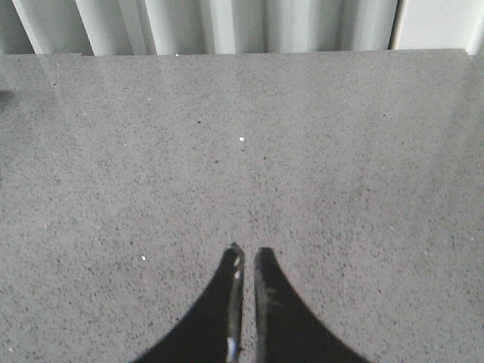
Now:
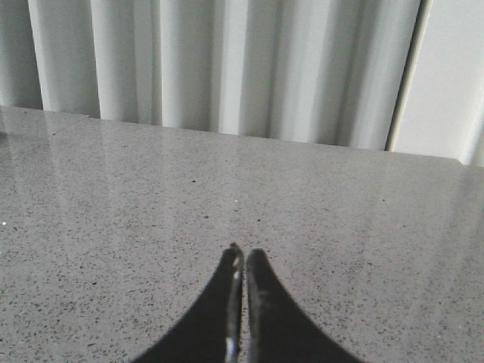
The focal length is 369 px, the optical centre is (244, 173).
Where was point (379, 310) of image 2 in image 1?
[375, 235]
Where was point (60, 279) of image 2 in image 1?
[102, 243]
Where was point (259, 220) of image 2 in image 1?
[265, 158]
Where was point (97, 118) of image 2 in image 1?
[91, 55]
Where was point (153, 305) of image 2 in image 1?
[183, 256]
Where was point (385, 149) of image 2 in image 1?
[389, 46]
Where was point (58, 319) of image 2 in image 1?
[110, 279]
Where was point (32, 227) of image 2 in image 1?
[65, 195]
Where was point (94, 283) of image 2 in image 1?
[131, 243]
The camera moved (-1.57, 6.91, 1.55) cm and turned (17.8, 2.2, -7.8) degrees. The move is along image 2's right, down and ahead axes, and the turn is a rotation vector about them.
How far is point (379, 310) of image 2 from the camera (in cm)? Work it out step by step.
Same point in image 1: (375, 235)
Lens distortion: small
With the camera's turn undone = (375, 235) rotated by (-17.8, -2.2, 7.8) degrees = (355, 381)
Parallax in y = 381 - 310 = 71 px
Pixels from centre = 381 - 173 = 208 px
Depth = (focal length * move down - pixels from centre * move ahead) / parallax = (369 * 6.91 - 208 * 1.55) / 71 = (2549.79 - 322.4) / 71 = 2227.39 / 71 = 31.4 cm
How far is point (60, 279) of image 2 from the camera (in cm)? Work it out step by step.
Same point in image 1: (102, 243)
Lens distortion: small
With the camera's turn undone = (102, 243) rotated by (-17.8, -2.2, 7.8) degrees = (51, 351)
Parallax in y = 351 - 279 = 72 px
Pixels from centre = 351 - 173 = 178 px
Depth = (focal length * move down - pixels from centre * move ahead) / parallax = (369 * 6.91 - 178 * 1.55) / 72 = (2549.79 - 275.9) / 72 = 2273.89 / 72 = 31.6 cm
